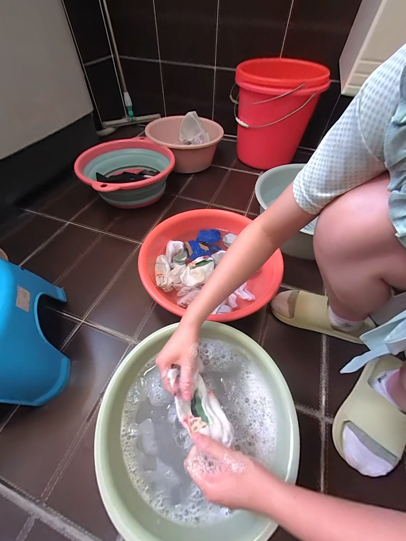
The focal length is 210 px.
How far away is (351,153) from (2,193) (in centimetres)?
104.8

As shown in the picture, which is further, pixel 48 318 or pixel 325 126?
pixel 325 126

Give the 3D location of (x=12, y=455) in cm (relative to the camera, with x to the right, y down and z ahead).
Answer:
(-41.6, 40.6, 46.5)

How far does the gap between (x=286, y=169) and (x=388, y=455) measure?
786 mm

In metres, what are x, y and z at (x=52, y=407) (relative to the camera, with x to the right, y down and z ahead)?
(-0.393, 0.358, 0.554)

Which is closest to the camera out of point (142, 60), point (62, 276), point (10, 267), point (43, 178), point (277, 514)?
point (277, 514)

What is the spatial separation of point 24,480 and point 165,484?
362 millimetres

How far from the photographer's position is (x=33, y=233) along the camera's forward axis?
2.587ft

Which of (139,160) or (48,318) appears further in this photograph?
(139,160)

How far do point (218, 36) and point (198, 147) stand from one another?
0.529m

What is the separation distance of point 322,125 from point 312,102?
9.73 inches

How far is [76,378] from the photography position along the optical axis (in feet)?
2.004

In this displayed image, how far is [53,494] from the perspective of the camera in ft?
1.201

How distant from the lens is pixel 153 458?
0.346m

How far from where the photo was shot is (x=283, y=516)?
0.222m

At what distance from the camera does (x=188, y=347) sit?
0.340 m

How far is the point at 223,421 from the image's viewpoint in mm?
316

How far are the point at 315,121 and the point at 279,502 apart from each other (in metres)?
1.296

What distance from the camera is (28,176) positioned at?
2.633ft

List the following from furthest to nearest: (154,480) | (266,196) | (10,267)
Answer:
(266,196)
(10,267)
(154,480)

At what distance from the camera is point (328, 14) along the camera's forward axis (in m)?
0.876

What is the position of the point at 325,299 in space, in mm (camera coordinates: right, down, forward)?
(316, 74, 549)

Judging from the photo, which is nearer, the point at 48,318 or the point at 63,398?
the point at 63,398
